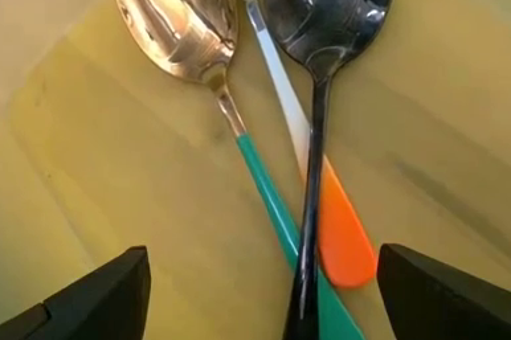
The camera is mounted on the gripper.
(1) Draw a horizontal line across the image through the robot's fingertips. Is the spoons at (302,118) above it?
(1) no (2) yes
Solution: 2
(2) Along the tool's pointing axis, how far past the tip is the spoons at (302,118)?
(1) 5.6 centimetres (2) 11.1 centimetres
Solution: 1
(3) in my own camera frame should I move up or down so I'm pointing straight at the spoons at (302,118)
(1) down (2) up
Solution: 2
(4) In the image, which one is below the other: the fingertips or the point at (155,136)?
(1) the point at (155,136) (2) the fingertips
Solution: 2
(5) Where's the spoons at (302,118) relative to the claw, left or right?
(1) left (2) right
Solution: 2
